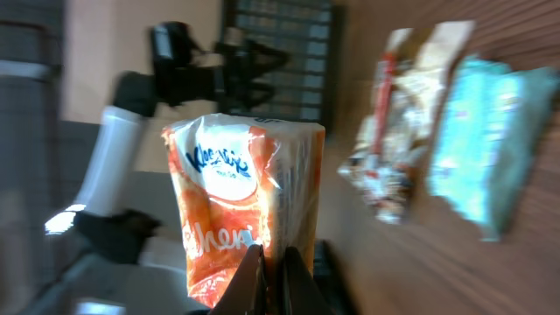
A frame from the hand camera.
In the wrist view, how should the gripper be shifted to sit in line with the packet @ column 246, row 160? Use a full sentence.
Before approaching the packet @ column 246, row 160, the arm must first move 1.0 cm left and 3.2 cm up.
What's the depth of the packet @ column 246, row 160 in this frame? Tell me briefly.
The packet @ column 246, row 160 sits 9.1 cm from the camera.
